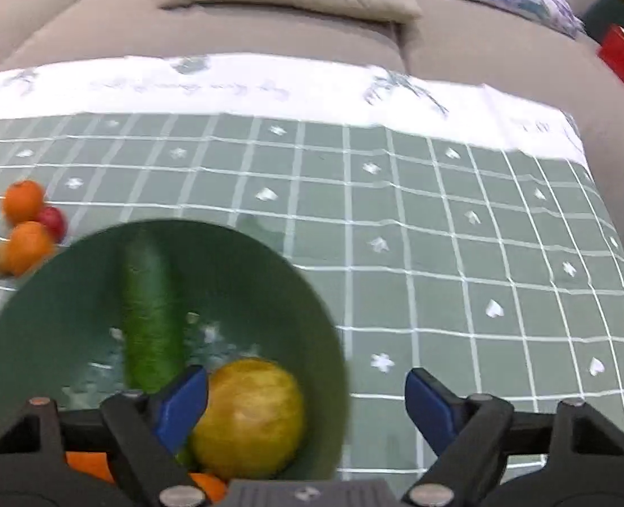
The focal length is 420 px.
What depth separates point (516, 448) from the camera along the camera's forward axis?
8.2cm

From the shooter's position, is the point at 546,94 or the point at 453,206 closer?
the point at 453,206

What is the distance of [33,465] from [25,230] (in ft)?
0.93

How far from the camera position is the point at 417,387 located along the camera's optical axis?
0.12 metres

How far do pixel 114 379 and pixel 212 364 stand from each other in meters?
0.07

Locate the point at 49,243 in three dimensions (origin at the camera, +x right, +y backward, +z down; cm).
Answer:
(-20.1, -28.2, -1.0)

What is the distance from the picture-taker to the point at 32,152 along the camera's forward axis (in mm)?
389

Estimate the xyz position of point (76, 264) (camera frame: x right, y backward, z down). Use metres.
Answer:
(-0.139, -0.224, 0.005)

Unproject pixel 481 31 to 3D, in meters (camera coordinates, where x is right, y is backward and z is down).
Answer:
(0.320, -0.683, -0.425)

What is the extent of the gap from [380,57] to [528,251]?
389 mm

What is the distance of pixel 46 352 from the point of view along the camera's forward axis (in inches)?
8.56

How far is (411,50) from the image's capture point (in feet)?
2.06

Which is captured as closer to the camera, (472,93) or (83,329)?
(83,329)

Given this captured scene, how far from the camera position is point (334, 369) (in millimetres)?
199

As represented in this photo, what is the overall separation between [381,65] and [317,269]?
39.7cm

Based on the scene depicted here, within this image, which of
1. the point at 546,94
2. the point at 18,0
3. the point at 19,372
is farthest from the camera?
the point at 18,0

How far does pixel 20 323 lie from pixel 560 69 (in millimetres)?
864

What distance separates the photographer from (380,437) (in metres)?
0.25

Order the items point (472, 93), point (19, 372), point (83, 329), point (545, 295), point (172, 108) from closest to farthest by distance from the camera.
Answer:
point (19, 372) < point (83, 329) < point (545, 295) < point (172, 108) < point (472, 93)

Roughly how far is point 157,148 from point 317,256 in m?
0.21

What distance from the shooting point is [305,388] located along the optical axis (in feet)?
0.72

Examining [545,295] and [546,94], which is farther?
[546,94]

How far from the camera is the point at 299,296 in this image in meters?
0.23
